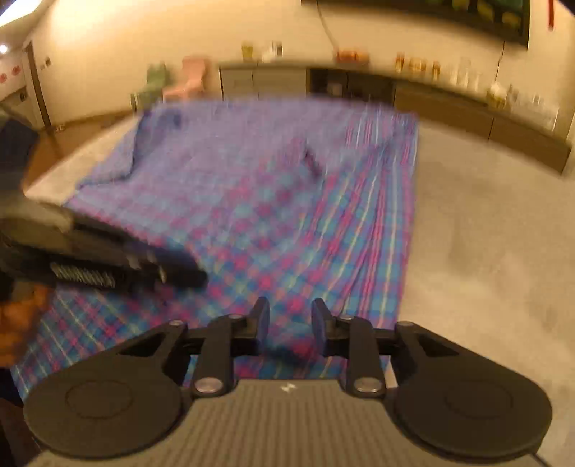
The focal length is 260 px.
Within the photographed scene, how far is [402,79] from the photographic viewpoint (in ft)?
3.713

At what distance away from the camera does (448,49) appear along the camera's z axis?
3.564ft

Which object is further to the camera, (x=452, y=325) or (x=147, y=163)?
(x=147, y=163)

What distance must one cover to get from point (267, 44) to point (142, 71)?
4.681ft

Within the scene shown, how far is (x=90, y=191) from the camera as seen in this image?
33.7cm

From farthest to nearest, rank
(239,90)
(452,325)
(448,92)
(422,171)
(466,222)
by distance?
(239,90), (448,92), (422,171), (466,222), (452,325)

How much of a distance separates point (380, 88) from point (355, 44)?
0.352 meters

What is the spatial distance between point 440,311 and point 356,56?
1.649 metres

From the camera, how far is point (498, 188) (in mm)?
306

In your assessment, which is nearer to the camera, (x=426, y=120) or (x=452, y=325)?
(x=452, y=325)

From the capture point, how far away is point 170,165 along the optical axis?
347mm

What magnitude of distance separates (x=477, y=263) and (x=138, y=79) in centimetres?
306.4

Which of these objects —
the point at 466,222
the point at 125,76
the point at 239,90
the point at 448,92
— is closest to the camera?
the point at 466,222

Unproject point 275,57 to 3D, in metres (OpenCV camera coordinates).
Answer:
(-0.081, -1.235, 1.461)

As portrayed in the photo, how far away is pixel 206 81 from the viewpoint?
1.900 meters

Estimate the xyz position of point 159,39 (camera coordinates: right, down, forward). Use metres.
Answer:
(-1.164, -1.866, 1.700)

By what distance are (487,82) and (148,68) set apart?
2775 millimetres

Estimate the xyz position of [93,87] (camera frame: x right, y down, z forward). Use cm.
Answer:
(-248.3, -201.4, 231.2)

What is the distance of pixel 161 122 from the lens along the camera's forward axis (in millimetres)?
425

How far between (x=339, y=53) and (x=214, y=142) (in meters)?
1.418

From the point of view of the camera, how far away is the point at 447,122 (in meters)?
1.136

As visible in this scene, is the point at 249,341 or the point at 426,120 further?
the point at 426,120

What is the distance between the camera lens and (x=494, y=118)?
0.981 metres
